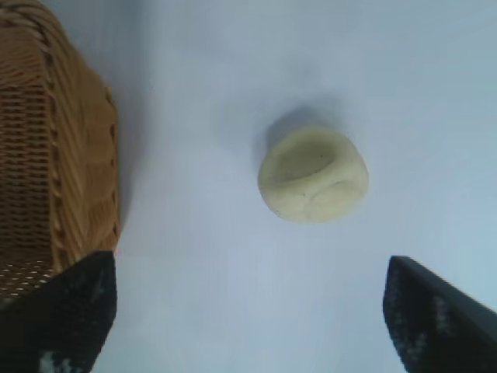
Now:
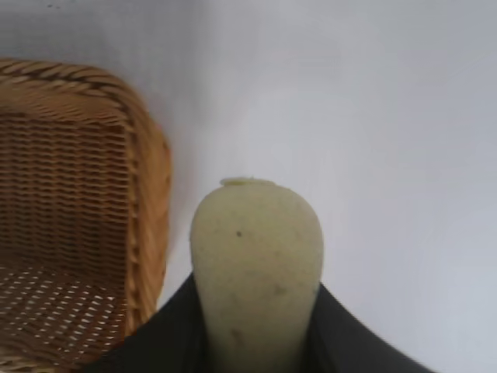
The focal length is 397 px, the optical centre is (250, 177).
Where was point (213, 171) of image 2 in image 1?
[147, 124]
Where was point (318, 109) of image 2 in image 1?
[241, 42]
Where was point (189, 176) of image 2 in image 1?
[124, 133]
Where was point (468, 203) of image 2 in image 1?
[401, 112]
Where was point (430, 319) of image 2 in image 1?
[382, 242]
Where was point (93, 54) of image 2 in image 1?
out of view
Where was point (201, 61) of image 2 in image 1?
[122, 15]
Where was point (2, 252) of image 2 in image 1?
out of view
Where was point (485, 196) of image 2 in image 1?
[416, 101]
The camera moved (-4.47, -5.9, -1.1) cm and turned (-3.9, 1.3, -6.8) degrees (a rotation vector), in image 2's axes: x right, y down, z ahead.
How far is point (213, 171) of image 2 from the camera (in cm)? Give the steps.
Match in image 1: (147, 124)
Lens distortion: small
Corrected for the turn = (147, 124) rotated by (3.9, -1.3, 6.8) degrees = (145, 83)
Disparity in y = 83 - 171 = -88 px
Pixels from centre = 83 - 177 = -94 px
Depth = (focal length * move down - pixels from centre * move ahead) / disparity = (397 * (-5.9) - (-94) * (-1.1)) / (-88) = (-2342.3 - 103.4) / (-88) = -2445.7 / (-88) = 27.8 cm
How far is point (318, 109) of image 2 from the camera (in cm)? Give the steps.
Match in image 1: (241, 42)
Lens distortion: small
Corrected for the turn = (241, 42) rotated by (3.9, -1.3, 6.8) degrees = (250, 10)
Disparity in y = 10 - 109 = -99 px
Pixels from centre = 10 - 177 = -167 px
Depth = (focal length * move down - pixels from centre * move ahead) / disparity = (397 * (-5.9) - (-167) * (-1.1)) / (-99) = (-2342.3 - 183.7) / (-99) = -2526 / (-99) = 25.5 cm
